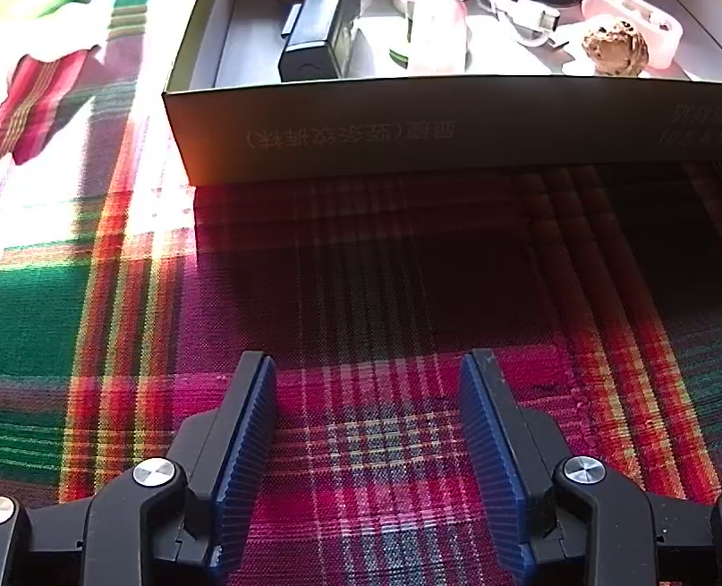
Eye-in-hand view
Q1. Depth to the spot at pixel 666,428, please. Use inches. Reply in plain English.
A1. Maybe 5in.

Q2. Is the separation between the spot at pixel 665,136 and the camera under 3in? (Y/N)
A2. N

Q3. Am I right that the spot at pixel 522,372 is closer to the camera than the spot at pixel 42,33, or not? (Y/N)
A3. Y

